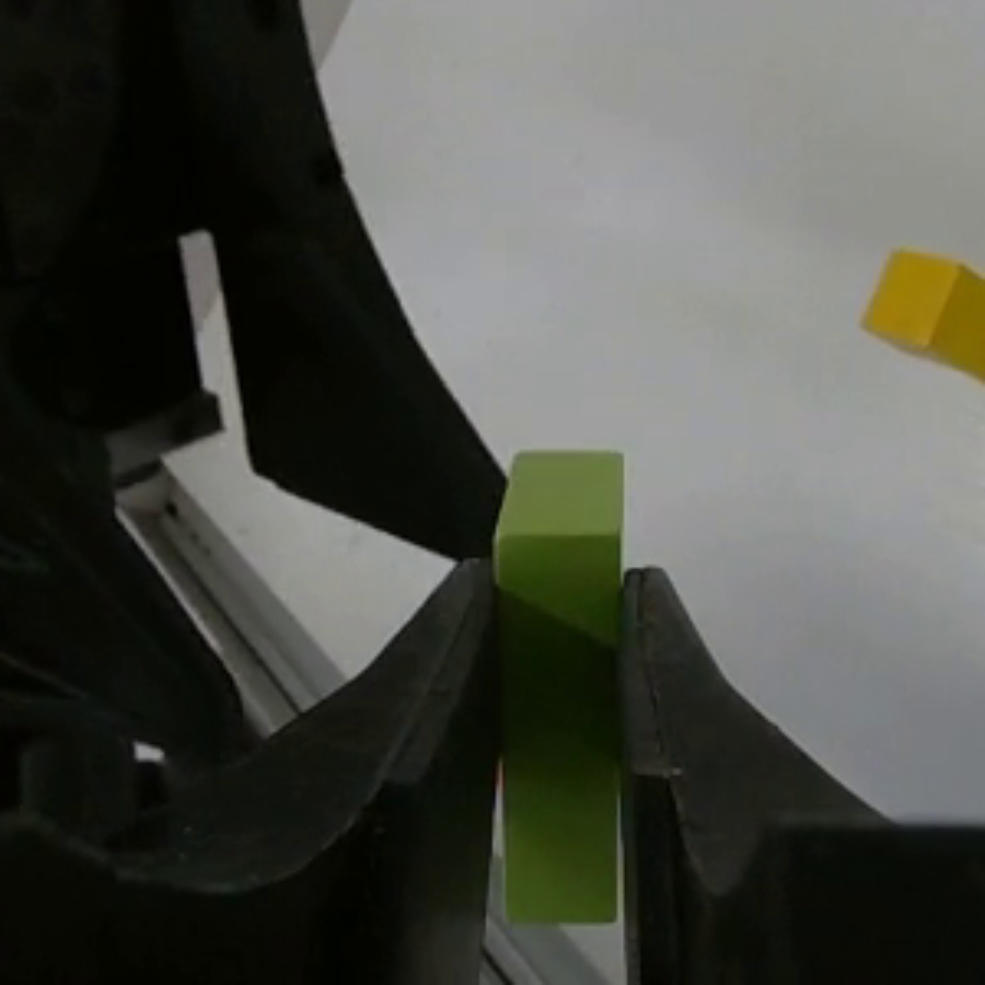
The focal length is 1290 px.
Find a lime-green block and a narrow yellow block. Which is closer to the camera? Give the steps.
Lime-green block: pixel (559, 526), depth ≈ 13.6 cm
Narrow yellow block: pixel (930, 306), depth ≈ 35.2 cm
Comparison: 13.6 < 35.2
Closer to the camera: lime-green block
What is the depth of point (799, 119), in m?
0.510
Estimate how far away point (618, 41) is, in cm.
60.5
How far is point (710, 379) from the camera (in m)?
0.505
